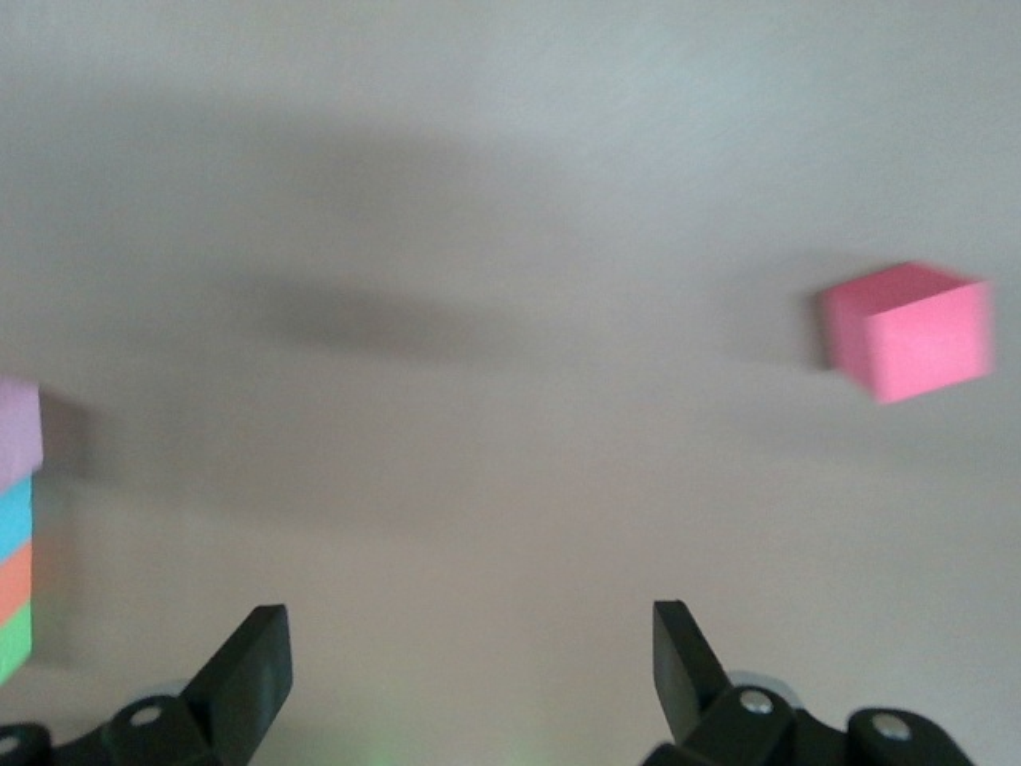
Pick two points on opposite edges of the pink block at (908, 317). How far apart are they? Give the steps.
True size ≈ 8.1 cm
Edge pixels: (893, 267), (930, 390)
Size in pixels = √((930 - 893)² + (390 - 267)²) = 128 px
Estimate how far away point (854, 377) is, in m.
0.396
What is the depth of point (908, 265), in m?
0.385
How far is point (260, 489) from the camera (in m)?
0.453
